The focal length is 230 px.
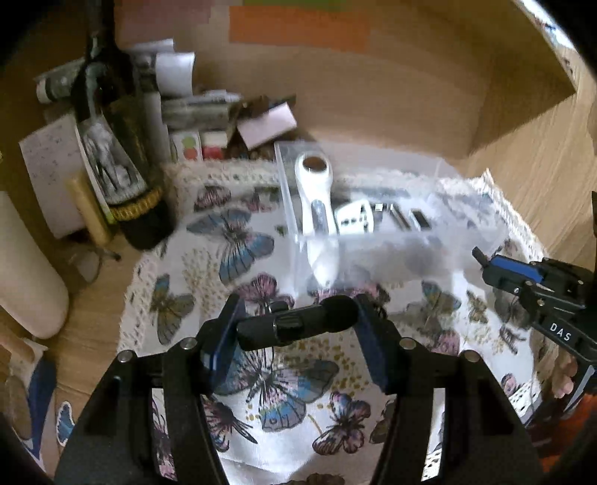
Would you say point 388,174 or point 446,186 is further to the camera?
point 388,174

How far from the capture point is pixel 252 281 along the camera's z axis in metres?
0.201

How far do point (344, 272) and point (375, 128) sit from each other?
30.6cm

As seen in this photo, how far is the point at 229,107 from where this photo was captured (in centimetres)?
20.7

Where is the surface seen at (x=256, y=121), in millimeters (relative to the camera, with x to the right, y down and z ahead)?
(-52, -151, 259)

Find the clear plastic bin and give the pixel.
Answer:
[392,239]

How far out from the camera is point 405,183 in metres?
0.354

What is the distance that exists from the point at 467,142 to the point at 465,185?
26.6 cm

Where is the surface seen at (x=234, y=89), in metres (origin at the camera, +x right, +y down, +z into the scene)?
(-0.096, -0.226, 0.278)

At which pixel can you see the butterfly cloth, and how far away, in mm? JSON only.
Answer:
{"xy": [239, 246], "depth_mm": 224}

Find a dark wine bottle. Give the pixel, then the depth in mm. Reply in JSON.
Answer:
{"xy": [119, 149], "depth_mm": 138}

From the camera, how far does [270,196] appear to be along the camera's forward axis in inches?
11.35

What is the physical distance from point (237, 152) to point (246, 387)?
0.260 meters

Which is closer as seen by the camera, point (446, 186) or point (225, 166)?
point (225, 166)

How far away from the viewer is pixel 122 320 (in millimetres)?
157

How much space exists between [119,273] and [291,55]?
0.365m

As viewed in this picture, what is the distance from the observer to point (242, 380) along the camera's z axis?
0.460 ft

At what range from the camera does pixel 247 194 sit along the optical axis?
0.275 meters

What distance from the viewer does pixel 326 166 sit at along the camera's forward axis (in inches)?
9.52

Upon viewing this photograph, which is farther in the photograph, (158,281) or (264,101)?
(264,101)
